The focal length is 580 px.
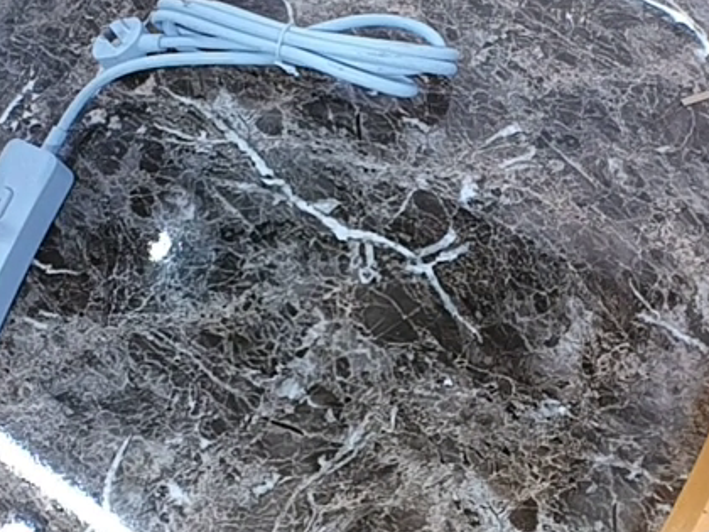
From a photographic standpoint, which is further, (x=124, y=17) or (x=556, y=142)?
(x=124, y=17)

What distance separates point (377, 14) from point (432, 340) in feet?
0.647

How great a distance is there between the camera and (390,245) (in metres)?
0.296

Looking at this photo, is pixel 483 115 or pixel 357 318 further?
pixel 483 115

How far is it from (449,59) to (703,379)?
0.218 m

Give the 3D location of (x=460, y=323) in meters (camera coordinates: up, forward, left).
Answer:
(-0.028, 0.285, -0.053)

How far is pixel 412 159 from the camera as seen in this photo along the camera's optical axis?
12.08 inches

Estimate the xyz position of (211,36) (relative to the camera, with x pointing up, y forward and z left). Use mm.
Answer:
(130, 303, 79)

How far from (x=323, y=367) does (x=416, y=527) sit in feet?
0.303

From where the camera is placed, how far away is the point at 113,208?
0.307m

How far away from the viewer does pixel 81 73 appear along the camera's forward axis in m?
0.332

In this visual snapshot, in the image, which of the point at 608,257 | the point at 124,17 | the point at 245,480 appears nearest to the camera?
the point at 245,480

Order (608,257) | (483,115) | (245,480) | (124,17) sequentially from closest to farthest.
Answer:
(245,480)
(608,257)
(483,115)
(124,17)

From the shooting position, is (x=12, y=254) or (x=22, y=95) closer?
(x=12, y=254)

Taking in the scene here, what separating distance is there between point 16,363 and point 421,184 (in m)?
0.248

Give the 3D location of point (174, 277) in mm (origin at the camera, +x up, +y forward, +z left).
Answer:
(-6, 296, 95)

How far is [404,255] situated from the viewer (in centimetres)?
29.4

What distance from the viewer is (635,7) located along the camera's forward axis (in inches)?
12.96

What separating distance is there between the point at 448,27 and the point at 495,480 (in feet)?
0.838

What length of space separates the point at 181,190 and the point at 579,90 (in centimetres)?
23.7

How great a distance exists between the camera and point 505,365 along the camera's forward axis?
279 millimetres

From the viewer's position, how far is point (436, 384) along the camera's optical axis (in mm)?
278

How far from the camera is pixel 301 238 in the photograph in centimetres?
29.8
